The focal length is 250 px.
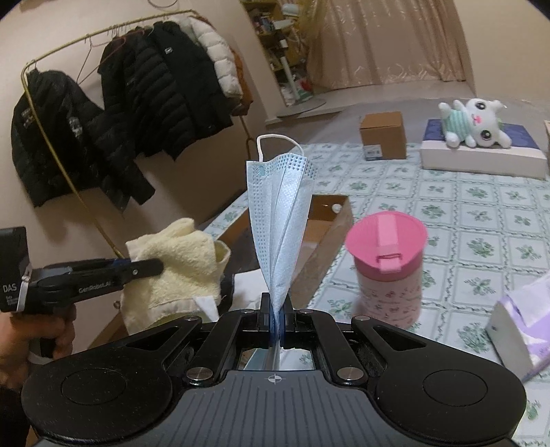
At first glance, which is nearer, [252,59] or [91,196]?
[91,196]

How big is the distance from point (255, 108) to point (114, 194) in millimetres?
1268

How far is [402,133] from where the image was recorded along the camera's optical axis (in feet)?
1.947

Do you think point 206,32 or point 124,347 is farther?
point 206,32

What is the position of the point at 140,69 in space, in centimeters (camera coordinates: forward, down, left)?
(83.9, -74.1, 59.0)

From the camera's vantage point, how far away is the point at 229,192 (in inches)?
72.61

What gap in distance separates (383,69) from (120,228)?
2264mm

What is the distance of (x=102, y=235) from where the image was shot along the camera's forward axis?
1.026 m

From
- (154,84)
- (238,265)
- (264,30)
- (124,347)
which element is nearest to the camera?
(124,347)

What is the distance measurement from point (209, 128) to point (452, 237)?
1000 mm

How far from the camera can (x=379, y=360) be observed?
2.39 inches

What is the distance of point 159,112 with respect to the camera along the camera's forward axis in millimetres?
940

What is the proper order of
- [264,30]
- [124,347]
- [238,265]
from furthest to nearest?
1. [264,30]
2. [238,265]
3. [124,347]

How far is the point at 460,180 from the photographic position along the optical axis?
0.472 metres

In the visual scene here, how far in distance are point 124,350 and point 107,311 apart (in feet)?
5.241

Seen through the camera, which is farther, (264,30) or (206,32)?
(264,30)

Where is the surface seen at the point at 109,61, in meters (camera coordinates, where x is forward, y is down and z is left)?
(0.854, -0.882, 0.820)

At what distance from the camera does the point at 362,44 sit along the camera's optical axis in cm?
159.2

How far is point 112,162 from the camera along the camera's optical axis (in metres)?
0.860

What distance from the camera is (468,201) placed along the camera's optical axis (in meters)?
0.416

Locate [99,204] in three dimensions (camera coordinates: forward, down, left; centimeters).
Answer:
(115.7, -18.2, 94.9)

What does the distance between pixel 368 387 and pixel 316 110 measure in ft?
5.793

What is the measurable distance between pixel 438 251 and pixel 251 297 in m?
0.315
